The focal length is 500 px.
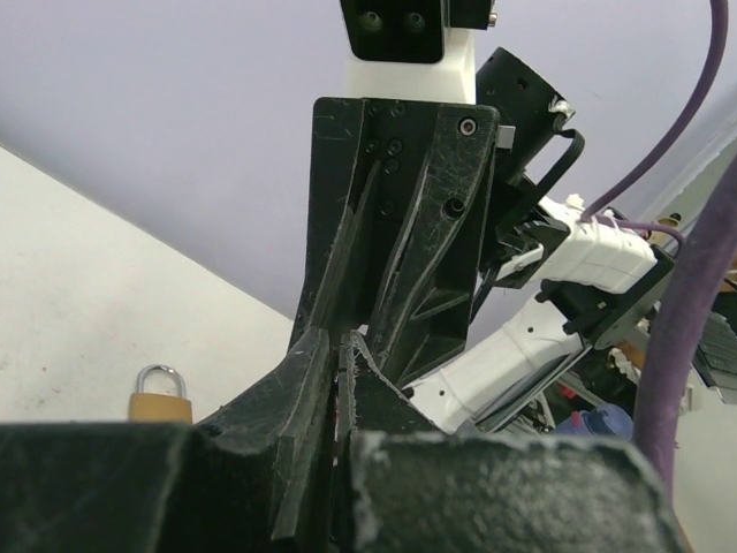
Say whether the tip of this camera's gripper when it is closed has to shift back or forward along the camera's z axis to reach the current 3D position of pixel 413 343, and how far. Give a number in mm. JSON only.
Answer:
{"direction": "forward", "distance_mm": 44}

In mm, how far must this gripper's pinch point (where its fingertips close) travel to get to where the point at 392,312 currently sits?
29

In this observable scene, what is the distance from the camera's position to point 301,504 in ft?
0.252

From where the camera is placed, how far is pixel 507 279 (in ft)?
1.103

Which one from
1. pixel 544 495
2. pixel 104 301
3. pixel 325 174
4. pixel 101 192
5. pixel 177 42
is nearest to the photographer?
pixel 544 495

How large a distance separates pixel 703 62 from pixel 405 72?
708 millimetres

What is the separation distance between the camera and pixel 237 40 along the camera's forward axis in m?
0.692

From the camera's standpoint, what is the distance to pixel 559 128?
0.903 feet

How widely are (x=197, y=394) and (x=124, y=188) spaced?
1.305 feet

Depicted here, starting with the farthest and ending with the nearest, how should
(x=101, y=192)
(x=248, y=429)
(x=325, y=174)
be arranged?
(x=101, y=192) > (x=325, y=174) > (x=248, y=429)

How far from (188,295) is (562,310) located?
1.662 feet

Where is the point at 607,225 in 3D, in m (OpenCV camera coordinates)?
(0.209, -0.045, 0.442)

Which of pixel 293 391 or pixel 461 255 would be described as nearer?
pixel 293 391

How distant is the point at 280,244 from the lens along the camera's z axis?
824 mm

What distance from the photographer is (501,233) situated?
31.4cm

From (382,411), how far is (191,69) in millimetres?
752

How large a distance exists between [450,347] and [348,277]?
55 millimetres

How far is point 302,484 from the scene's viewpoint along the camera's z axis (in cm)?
7.9

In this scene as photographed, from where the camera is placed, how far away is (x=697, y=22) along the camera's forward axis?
2.284 feet

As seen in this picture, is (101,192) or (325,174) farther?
(101,192)

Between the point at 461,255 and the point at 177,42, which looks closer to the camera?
the point at 461,255

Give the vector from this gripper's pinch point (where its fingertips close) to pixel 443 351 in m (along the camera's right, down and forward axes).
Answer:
(0.041, 0.012, 0.058)

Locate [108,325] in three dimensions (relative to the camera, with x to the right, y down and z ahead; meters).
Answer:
(-0.317, 0.060, 0.596)

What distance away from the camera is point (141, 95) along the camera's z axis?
733 millimetres

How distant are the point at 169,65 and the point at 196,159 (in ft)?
0.453

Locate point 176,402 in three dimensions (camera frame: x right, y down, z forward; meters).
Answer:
(-0.216, 0.142, 0.552)

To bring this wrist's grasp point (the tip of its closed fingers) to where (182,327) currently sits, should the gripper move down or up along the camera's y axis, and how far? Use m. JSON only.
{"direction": "down", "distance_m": 0.051}
